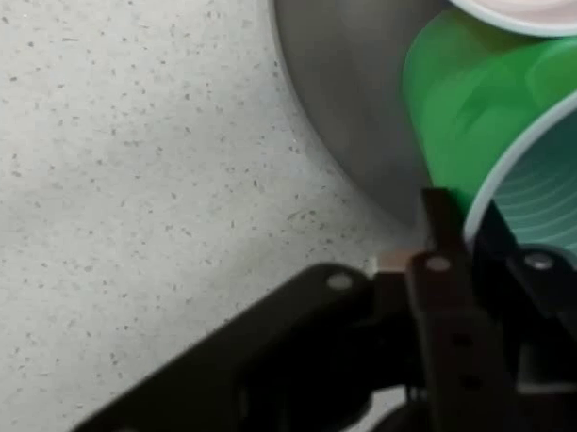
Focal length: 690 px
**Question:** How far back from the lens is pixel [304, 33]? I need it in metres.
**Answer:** Approximately 0.281 metres.

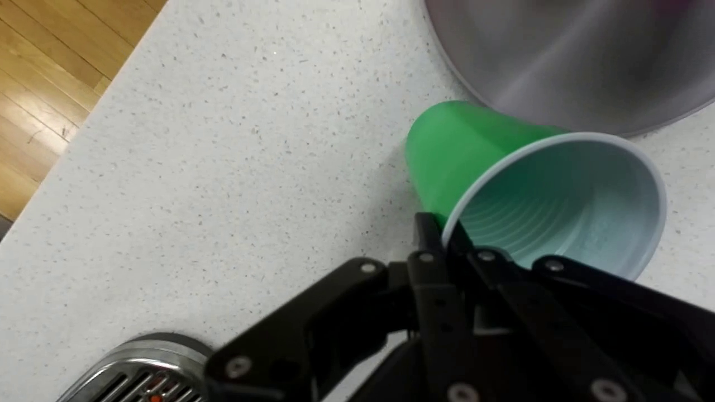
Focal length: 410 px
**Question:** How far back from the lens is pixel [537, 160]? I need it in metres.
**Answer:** Approximately 0.218 metres.

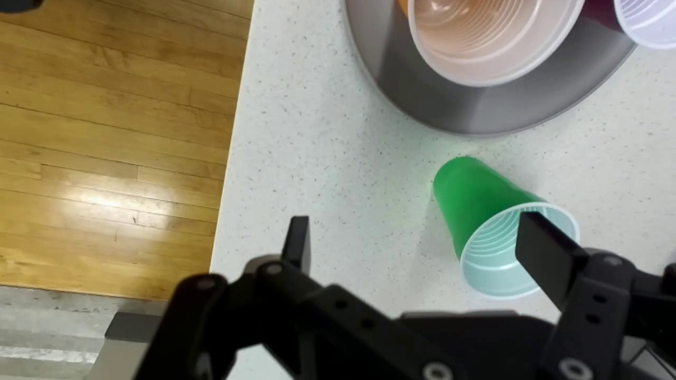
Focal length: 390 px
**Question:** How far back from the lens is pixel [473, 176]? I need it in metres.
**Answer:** Approximately 0.327 metres.

